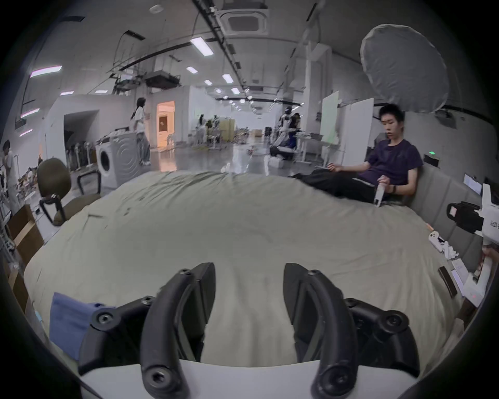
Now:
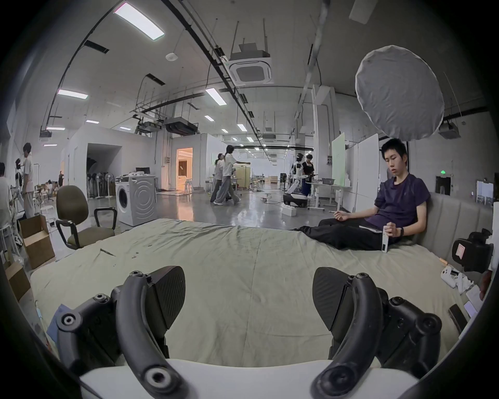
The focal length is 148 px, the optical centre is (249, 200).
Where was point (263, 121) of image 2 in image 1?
[251, 72]
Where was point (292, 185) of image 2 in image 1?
[278, 137]
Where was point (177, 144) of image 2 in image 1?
[158, 99]
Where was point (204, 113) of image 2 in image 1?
[187, 64]
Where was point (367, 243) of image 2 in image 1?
[362, 195]
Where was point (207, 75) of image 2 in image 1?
[194, 25]
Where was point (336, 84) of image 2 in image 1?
[335, 44]
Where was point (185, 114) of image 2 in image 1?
[167, 67]
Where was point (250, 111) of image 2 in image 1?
[238, 62]
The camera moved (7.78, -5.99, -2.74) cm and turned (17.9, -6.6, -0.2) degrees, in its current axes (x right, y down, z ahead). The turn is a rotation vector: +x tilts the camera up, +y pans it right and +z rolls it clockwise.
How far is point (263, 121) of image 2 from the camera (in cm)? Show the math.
Match in image 1: (251, 72)
Lens distortion: too large to triangulate
Depth by eye ≈ 730.9 cm
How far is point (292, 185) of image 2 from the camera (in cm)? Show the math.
Match in image 1: (278, 137)
Lens distortion: small
Without the rotation = (278, 137) rotated by (-17.9, 6.6, 0.2) degrees = (293, 186)
Shift in x = 293 - 292 = 1 px, too small to triangulate
Depth by eye ≈ 417.0 cm
